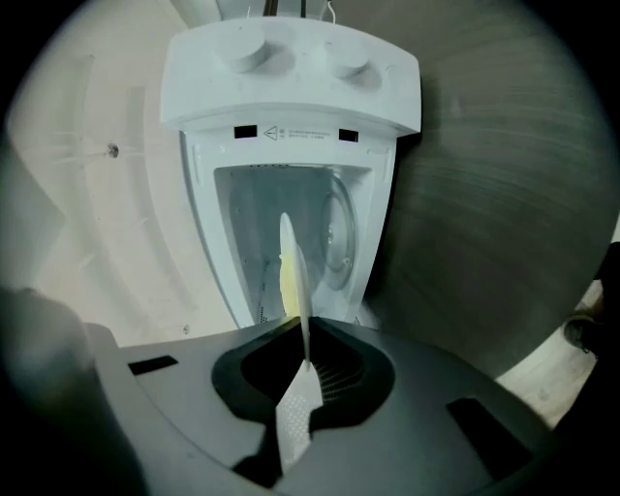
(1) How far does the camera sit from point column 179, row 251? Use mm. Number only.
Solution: 3119
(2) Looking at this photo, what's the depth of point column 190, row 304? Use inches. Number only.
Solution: 126.8
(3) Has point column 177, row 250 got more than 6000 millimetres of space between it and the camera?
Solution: Nope.
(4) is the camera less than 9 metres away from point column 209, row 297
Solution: Yep.
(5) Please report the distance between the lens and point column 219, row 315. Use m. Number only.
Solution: 3.445
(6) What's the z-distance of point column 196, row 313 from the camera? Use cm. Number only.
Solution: 323.0
